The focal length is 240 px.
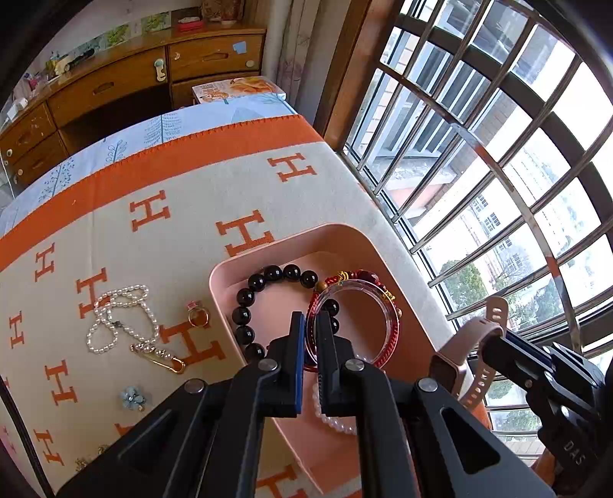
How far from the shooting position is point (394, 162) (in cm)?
61.4

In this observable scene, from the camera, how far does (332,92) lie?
61.1 cm

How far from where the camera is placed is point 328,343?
0.093 meters

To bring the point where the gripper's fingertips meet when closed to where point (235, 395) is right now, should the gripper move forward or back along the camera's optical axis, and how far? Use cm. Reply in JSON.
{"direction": "back", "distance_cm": 6.8}

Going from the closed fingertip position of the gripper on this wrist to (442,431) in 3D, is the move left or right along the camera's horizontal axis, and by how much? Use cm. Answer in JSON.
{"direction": "right", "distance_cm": 3.7}

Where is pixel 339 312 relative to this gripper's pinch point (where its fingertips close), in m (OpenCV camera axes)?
(0.030, 0.011, 0.069)

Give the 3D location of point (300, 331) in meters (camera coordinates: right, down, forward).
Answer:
(-0.002, 0.032, 0.102)

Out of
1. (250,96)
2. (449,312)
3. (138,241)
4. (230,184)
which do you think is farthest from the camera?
(449,312)

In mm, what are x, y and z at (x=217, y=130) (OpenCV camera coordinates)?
(-124, -183, 279)

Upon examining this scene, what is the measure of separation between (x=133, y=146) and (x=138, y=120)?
659 millimetres

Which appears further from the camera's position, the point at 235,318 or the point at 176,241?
the point at 176,241

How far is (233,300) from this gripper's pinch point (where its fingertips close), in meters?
0.078

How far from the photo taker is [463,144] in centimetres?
42.3

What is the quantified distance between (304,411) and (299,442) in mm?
28

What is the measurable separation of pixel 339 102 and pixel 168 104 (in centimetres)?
62.3

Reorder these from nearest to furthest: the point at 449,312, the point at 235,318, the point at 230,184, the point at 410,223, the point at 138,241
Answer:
the point at 235,318 → the point at 138,241 → the point at 230,184 → the point at 449,312 → the point at 410,223

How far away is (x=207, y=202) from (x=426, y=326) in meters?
0.261

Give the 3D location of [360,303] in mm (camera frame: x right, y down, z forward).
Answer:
(48, 39, 201)

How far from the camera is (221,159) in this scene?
25.6 cm

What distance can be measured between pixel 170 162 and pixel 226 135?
0.084 metres

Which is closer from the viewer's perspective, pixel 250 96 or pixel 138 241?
pixel 138 241

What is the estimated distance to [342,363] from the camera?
0.081 meters

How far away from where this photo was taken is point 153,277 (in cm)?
18.2

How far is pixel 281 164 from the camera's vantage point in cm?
26.8

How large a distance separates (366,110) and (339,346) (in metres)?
0.830

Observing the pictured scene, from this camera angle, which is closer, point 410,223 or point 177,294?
point 177,294

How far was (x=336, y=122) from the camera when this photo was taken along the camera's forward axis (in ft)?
2.333
